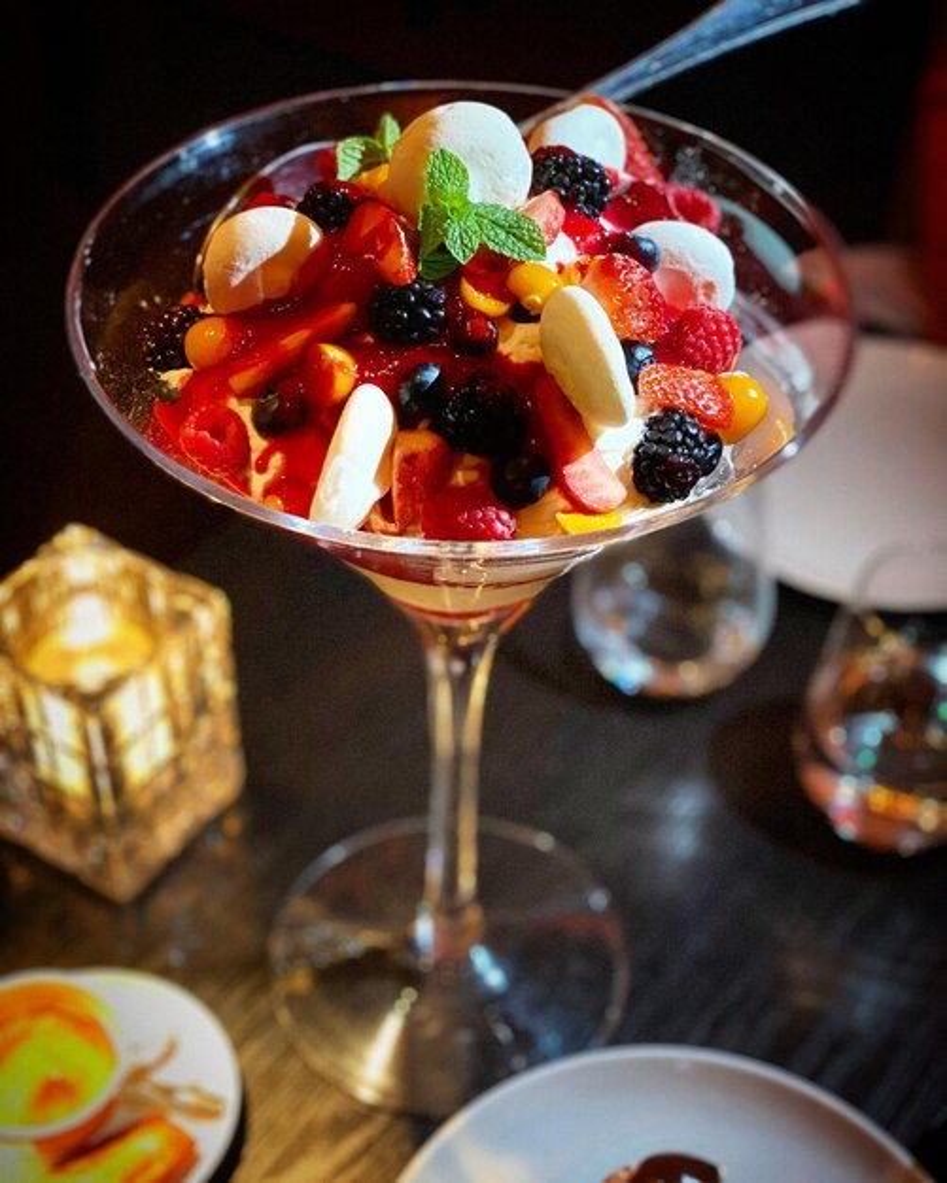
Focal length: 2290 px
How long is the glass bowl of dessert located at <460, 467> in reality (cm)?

Roughly 26.6cm.

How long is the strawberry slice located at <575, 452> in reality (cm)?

Roughly 3.6cm.

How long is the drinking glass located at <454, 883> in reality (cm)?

Roughly 31.2cm.

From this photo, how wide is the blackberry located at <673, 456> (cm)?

My estimate is 2.2cm.

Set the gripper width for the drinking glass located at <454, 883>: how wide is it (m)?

0.204m wide.

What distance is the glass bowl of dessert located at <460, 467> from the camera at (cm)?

Maybe 57.1cm.

